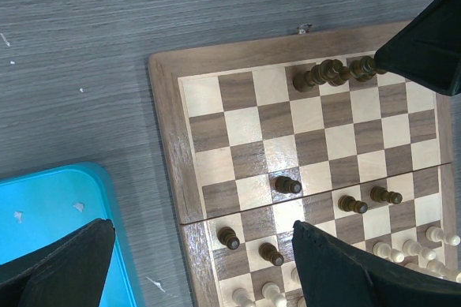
The distance from the fingertips to the blue tray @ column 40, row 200 is 180mm.
Compared with the jaws, the board square @ column 237, row 85 is off to the right.
The dark pawn @ column 226, row 235 lies to the gripper's right.
The along-axis distance from the fingertips to the board square @ column 237, row 85 works out to 152mm.
Along where the gripper points, the separation between its tips and the dark pawn @ column 226, row 235 is 58mm.
